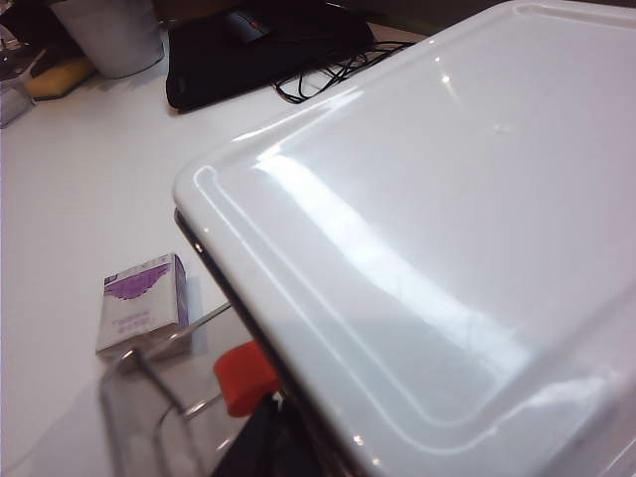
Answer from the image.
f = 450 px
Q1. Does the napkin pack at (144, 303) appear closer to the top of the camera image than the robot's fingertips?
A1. Yes.

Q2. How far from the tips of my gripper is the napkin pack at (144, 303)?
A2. 9 inches.

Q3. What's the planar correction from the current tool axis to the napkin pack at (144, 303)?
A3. 4 inches left and 4 inches down.

